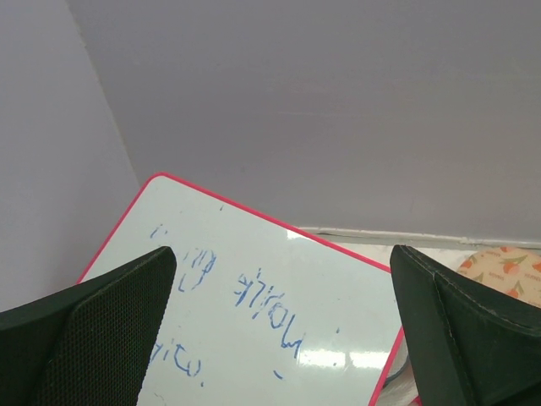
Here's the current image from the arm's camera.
Prompt: Note to self: check how much farther the spot at (96, 49) is from the camera than the spot at (222, 370). Measure in mm.
Response: ~160 mm.

Prompt: In the actual world, the spot at (390, 356) is how far from the spot at (265, 346)? Measure in mm.
Response: ~136 mm.

Prompt: The spot at (390, 356) vs the spot at (342, 189): is the first one nearer the camera? (yes/no)
Response: Yes.

Prompt: How far away does the spot at (265, 346) sit from the point where this was shot? Measure in mm.
Response: ~406 mm.

Prompt: What's the depth of the spot at (183, 339) in this frame? Measure in mm.
Response: ~440 mm.

